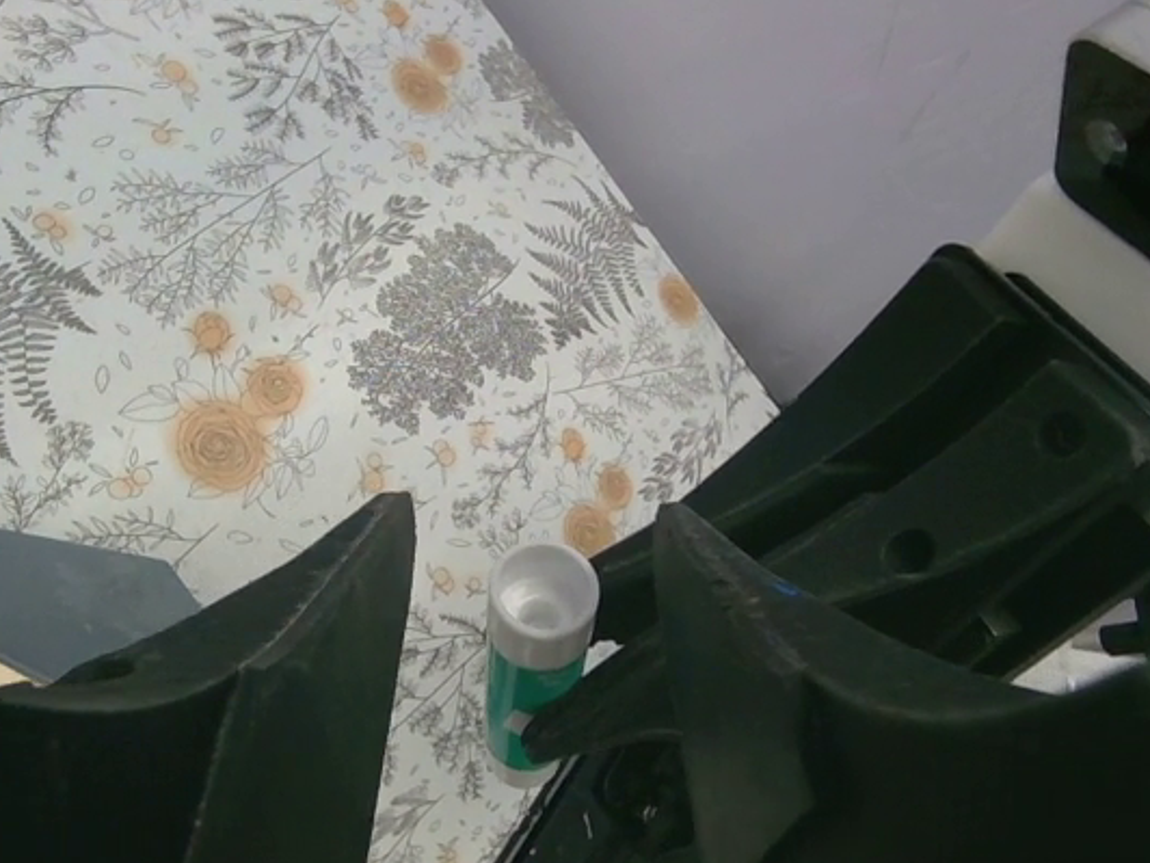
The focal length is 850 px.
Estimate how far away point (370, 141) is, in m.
0.504
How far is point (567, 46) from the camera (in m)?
0.633
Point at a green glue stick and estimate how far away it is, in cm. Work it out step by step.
Pixel: (543, 589)
Edges: (489, 666), (582, 666)
Size in pixels = 582 - 489 = 93 px
Physical size ~ 1.7 cm
Depth = focal length * physical size / size in pixels = 850 * 1.7 / 93 = 15.5 cm
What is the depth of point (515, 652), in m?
0.149
